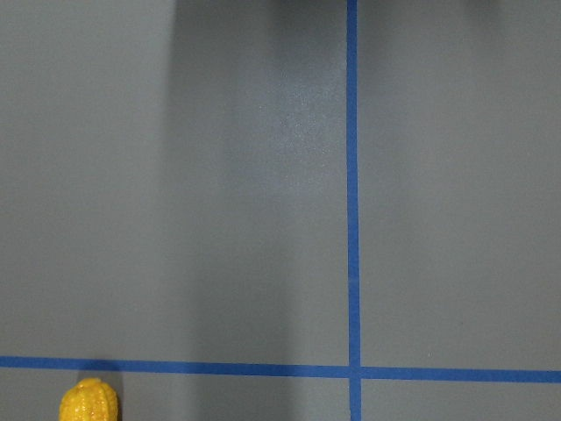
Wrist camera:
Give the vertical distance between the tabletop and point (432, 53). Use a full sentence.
Point (432, 53) is 0 cm above the tabletop.

